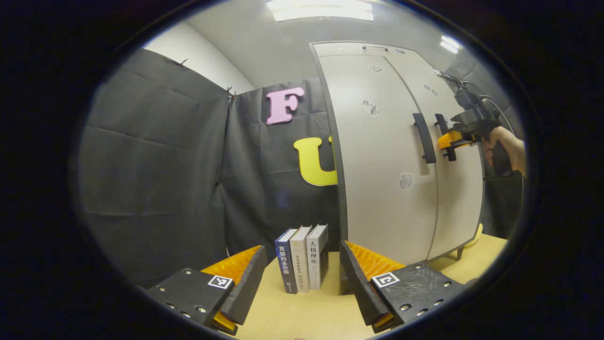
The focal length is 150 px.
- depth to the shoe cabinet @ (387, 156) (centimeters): 32.8
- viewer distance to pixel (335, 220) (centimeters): 79.8
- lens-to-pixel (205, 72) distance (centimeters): 105.8
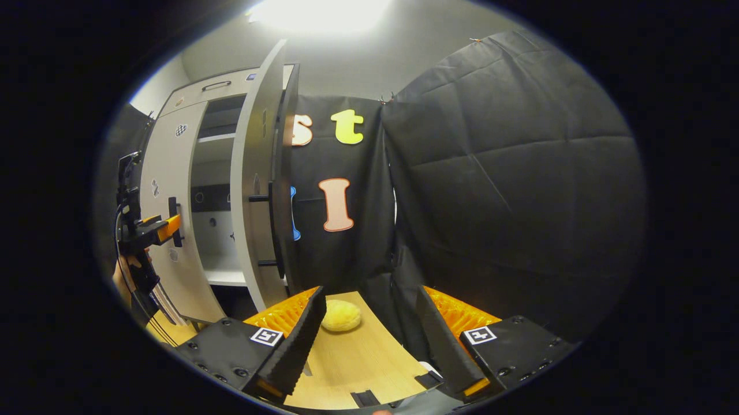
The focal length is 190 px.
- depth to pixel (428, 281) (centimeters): 76.7
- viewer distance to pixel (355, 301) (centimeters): 81.3
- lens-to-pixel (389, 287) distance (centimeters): 94.1
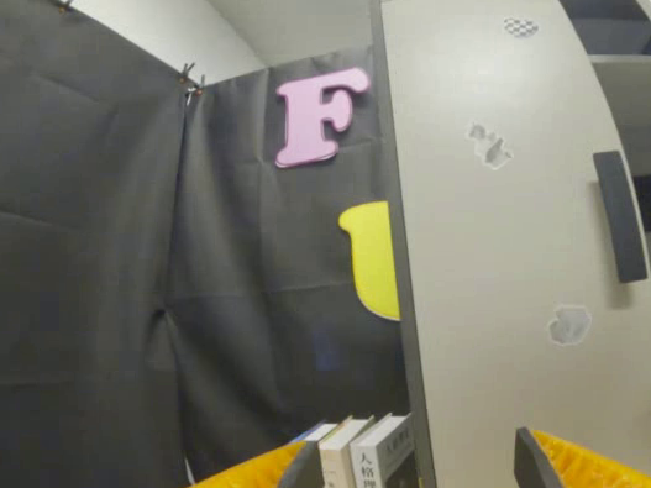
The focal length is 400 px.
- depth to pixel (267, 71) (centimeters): 120.6
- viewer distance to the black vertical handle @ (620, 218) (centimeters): 30.0
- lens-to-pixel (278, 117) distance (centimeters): 112.9
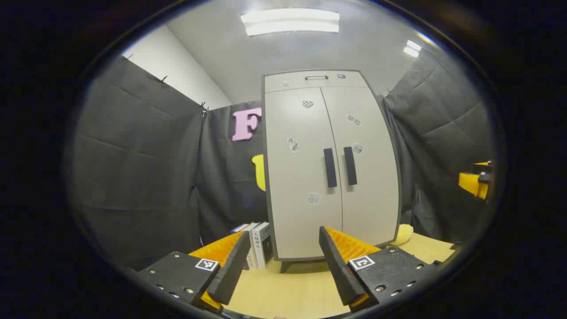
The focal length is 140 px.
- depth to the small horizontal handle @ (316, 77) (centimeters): 58.9
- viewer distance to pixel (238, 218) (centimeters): 99.4
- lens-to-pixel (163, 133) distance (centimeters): 76.4
